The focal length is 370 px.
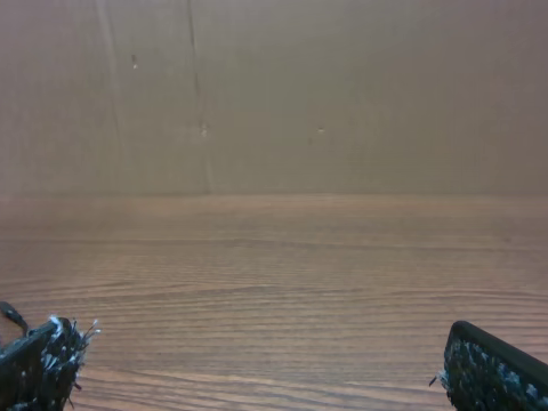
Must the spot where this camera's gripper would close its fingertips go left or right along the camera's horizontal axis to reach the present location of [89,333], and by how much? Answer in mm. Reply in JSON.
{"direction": "left", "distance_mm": 177}

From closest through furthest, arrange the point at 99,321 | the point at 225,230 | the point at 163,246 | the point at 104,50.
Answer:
1. the point at 99,321
2. the point at 163,246
3. the point at 225,230
4. the point at 104,50

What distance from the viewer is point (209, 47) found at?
0.553m

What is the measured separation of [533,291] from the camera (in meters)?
0.385

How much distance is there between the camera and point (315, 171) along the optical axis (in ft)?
2.044

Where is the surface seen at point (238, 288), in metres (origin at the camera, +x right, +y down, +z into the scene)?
(-0.040, 0.092, 0.411)

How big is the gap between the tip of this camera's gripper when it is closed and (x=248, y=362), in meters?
0.245

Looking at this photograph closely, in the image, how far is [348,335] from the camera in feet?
1.122

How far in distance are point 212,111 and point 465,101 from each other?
387 millimetres

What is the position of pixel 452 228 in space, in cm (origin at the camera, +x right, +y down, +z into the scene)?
(24.4, 3.2, 50.9)

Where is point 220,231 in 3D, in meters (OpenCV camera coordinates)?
(-0.076, 0.037, 0.532)

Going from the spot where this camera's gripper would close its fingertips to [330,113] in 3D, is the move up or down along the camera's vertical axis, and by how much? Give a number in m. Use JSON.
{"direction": "up", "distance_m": 0.178}

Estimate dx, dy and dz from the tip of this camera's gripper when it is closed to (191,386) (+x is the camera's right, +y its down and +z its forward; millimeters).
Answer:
(-65, 112, 203)

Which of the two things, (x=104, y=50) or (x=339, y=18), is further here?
(x=104, y=50)

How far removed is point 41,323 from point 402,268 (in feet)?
1.288

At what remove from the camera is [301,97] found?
0.574 m

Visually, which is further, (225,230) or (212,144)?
(212,144)

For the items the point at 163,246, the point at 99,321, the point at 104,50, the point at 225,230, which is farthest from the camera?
the point at 104,50

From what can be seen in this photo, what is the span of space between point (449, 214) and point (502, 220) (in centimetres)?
6.9

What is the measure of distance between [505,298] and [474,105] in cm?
31.1

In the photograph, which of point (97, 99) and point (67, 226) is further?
point (97, 99)

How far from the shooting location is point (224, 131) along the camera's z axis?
0.607 m

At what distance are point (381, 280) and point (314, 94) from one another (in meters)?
0.304

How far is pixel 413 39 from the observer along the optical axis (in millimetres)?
526

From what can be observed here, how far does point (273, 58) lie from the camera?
0.553 meters

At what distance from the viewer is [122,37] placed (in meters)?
0.557

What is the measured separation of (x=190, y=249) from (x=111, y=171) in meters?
0.272
